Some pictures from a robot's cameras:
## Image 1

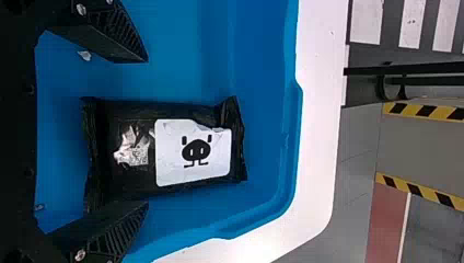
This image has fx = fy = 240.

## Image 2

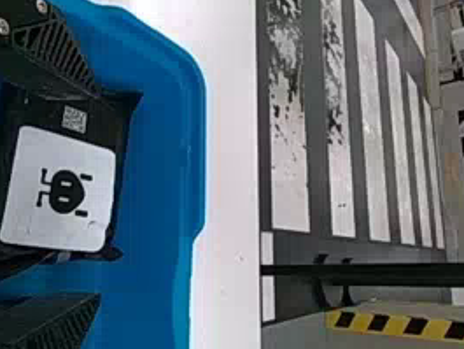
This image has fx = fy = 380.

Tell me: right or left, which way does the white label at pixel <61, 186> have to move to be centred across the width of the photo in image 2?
right

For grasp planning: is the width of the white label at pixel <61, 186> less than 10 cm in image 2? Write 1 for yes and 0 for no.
1

